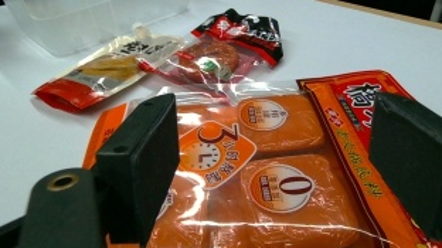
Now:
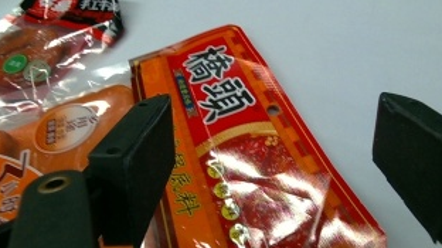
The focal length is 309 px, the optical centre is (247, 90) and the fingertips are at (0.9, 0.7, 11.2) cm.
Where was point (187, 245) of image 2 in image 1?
[380, 217]
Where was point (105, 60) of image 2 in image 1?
[270, 77]
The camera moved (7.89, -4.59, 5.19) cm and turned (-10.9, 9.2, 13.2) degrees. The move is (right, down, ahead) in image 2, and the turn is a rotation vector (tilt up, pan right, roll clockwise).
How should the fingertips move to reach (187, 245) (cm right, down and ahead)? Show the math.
In image 1: (380, 217)
Lens distortion: small
Corrected for the turn = (380, 217) rotated by (10.9, -9.2, -13.2) degrees = (336, 124)
Disparity in x = 336 − 187 = 149 px
Pixels from centre = 336 − 247 = 89 px
Depth = (focal length × move right − pixels from centre × move ahead) / disparity = (309 × 7.89 − 89 × 5.19) / 149 = (2438.01 − 461.91) / 149 = 1976.1 / 149 = 13.3 cm
Right of the camera = (x − centre x) × depth / focal length = (187 − 247) × 13.3 / 309 = -2.6 cm
Down from the camera = (y − centre y) × depth / focal length = (245 − 90) × 13.3 / 309 = 6.7 cm
From the fingertips = (right, down, depth) − fingertips = (-2.6, 6.7, 13.3) − (0.9, 0.7, 11.2) = (-3.5, 6.0, 2.1) cm
Between the fingers? no
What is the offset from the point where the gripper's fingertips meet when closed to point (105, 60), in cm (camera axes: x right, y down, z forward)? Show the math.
In image 1: (270, 77)
Lens distortion: small
Corrected for the turn = (270, 77) rotated by (10.9, -9.2, -13.2) degrees = (210, 18)
Disparity in x = 210 − 105 = 105 px
Pixels from centre = 210 − 247 = -37 px
Depth = (focal length × move right − pixels from centre × move ahead) / disparity = (309 × 7.89 − (-37) × 5.19) / 105 = (2438.01 − (-192.03)) / 105 = 2630.04 / 105 = 25.0 cm
Right of the camera = (x − centre x) × depth / focal length = (105 − 247) × 25.0 / 309 = -11.5 cm
Down from the camera = (y − centre y) × depth / focal length = (60 − 90) × 25.0 / 309 = -2.4 cm
From the fingertips = (right, down, depth) − fingertips = (-11.5, -2.4, 25.0) − (0.9, 0.7, 11.2) = (-12.4, -3.1, 13.8) cm
Between the fingers? no
